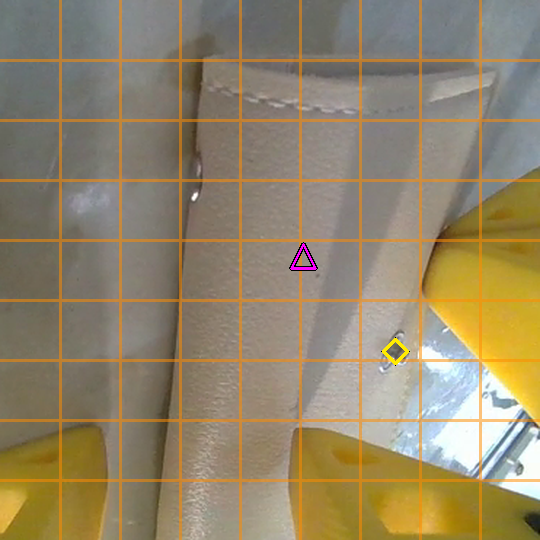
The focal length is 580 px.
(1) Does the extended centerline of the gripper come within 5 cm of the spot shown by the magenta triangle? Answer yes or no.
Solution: yes
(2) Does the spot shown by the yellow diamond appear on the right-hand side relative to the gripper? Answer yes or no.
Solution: yes
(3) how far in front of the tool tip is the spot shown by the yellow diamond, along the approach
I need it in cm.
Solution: 2.9
